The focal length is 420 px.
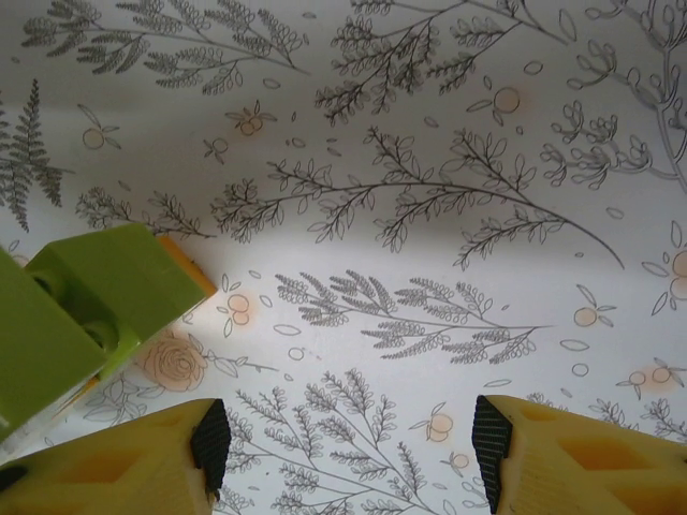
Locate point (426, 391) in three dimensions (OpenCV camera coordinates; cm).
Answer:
(3.4, 5.7, 17.7)

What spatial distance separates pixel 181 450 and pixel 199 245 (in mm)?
112

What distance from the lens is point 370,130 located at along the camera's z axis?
0.157 meters

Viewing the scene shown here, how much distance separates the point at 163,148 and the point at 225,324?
2.98 inches

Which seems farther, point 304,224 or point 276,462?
point 276,462

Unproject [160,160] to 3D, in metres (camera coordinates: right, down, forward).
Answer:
(-0.074, -0.038, 0.166)

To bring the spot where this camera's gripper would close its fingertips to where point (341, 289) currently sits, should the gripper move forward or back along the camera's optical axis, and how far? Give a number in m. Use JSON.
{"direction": "forward", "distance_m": 0.078}

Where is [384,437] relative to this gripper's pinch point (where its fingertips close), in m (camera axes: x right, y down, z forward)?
(0.016, 0.043, 0.090)

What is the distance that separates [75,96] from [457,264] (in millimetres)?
164

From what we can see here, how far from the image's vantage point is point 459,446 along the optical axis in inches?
7.14

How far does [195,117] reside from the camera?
0.528 ft

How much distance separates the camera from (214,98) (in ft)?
0.522

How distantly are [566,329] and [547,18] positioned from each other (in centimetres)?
11.6

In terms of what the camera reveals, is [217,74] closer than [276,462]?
Yes

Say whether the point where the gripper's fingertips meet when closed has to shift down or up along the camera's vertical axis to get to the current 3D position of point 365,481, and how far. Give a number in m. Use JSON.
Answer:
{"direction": "down", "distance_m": 0.066}

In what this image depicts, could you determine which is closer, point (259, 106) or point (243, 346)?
point (259, 106)

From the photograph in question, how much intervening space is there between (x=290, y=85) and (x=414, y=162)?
5.5cm

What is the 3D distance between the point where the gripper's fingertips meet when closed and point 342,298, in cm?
8.1

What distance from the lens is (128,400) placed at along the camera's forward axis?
7.48 inches

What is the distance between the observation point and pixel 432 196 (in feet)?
0.526

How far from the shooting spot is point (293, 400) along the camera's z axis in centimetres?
18.3

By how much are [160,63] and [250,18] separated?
0.039 metres

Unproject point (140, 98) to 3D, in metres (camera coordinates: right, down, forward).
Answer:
(-0.080, -0.062, 0.161)

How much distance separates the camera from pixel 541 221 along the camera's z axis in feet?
0.521

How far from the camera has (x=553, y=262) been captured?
0.162 m
